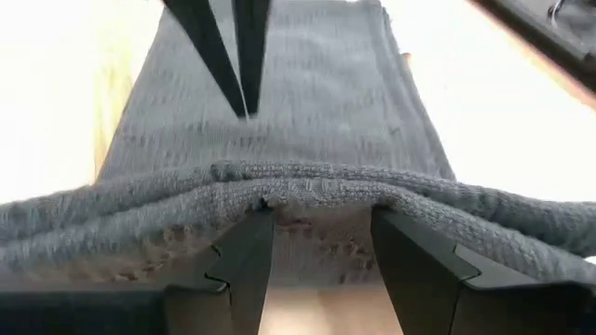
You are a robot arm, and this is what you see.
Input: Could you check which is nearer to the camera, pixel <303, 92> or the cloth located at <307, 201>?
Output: cloth located at <307, 201>
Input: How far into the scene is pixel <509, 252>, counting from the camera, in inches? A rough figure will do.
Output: 4
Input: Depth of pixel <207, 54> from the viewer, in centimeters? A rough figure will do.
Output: 13
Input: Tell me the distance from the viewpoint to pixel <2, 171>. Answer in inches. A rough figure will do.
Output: 8
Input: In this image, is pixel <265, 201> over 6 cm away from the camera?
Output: Yes
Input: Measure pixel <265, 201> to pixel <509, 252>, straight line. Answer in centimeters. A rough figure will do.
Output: 9
